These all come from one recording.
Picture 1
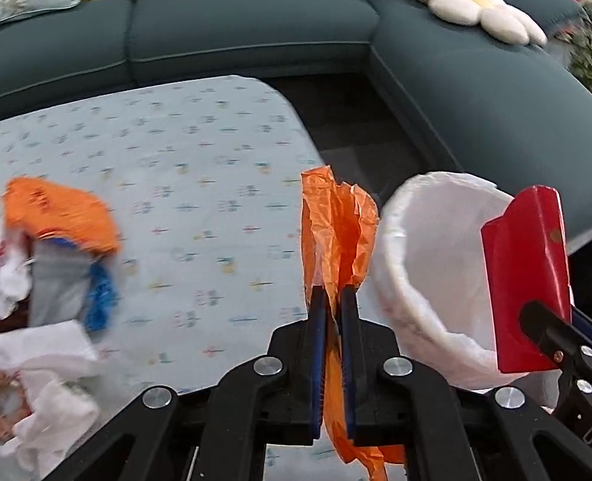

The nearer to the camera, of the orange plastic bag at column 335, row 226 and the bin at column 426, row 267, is the orange plastic bag.
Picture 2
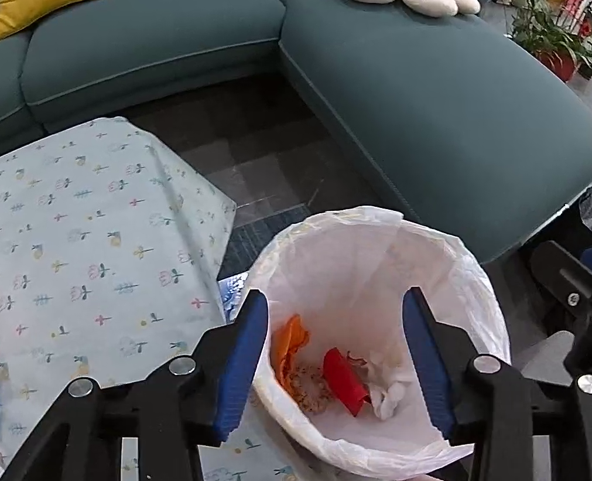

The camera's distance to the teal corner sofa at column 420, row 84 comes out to 0.621 m.
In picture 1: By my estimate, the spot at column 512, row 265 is 0.171 m from the camera.
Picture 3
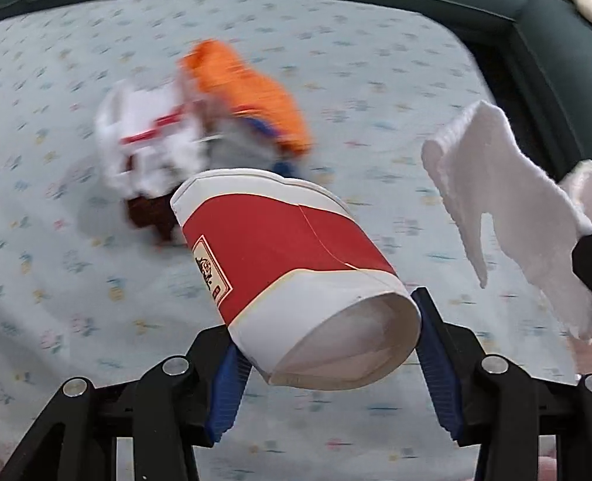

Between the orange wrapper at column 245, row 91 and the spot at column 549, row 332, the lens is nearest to the orange wrapper at column 245, row 91.
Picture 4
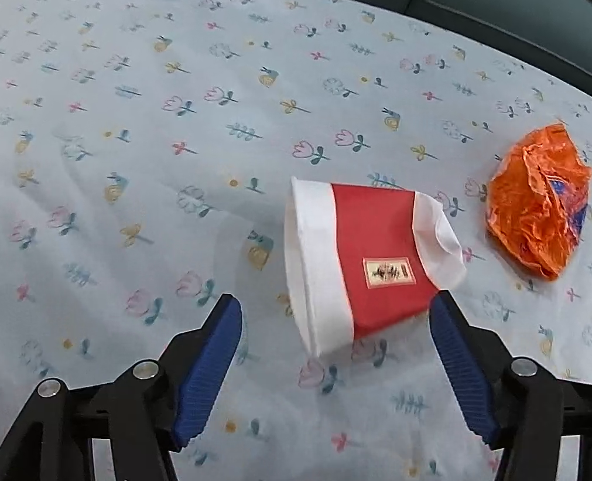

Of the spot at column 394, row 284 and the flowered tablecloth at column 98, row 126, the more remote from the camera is the flowered tablecloth at column 98, row 126.
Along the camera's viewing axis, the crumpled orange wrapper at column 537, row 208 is 0.201 m out.
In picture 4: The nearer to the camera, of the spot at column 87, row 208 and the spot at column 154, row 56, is the spot at column 87, row 208.
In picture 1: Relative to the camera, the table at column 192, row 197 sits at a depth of 0.390 m.
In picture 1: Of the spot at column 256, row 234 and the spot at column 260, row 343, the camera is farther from the spot at column 256, row 234.
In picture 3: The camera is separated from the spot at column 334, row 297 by 0.088 m.
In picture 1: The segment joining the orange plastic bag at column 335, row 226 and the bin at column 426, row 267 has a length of 0.451 m.
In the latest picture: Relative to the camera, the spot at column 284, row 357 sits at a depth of 0.180 m.
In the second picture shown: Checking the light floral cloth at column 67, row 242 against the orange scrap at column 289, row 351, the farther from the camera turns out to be the orange scrap.
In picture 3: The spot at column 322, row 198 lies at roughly 0.132 m from the camera.
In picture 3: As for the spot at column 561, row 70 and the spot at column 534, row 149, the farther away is the spot at column 534, row 149.
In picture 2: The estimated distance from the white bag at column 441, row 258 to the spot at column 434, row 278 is 0.029 m.
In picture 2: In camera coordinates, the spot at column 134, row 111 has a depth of 1.053 m.
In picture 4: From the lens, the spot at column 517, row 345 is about 0.192 m away.
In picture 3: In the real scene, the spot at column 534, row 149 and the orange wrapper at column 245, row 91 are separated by 1.047 m, point to point.
